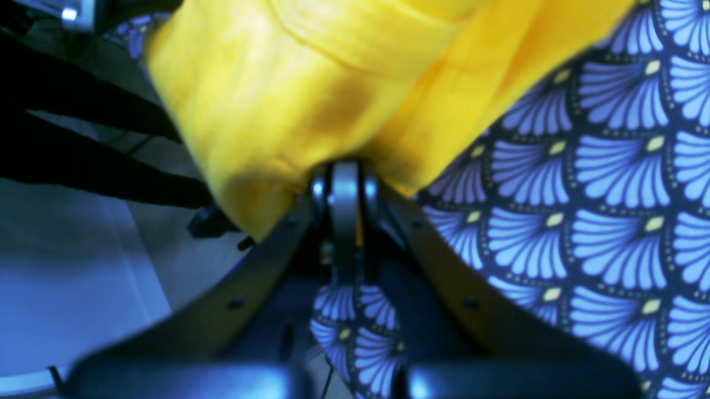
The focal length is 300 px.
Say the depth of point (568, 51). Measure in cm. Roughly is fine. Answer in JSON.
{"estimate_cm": 11}
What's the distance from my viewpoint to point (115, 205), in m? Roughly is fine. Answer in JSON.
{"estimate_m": 1.39}
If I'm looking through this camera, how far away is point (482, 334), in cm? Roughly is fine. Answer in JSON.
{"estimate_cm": 5}
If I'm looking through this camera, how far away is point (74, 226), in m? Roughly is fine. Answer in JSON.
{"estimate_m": 1.25}
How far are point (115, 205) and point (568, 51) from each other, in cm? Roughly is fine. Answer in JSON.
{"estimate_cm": 175}
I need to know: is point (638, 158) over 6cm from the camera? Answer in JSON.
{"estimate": true}
